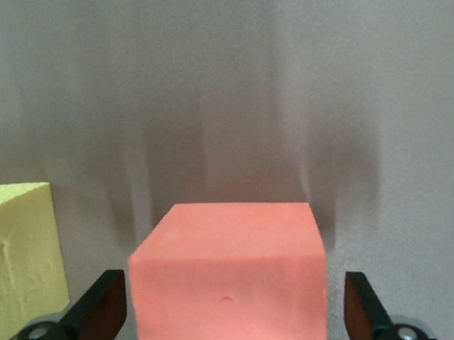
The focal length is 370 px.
Question: To centre the yellow block located at 6,254 in the next shot, should the wrist yaw right or left?
Answer: Left.

Question: Which has fewer pixel columns between it and the image's right edge: the orange block located at 227,274 or the yellow block located at 6,254?
Answer: The orange block.

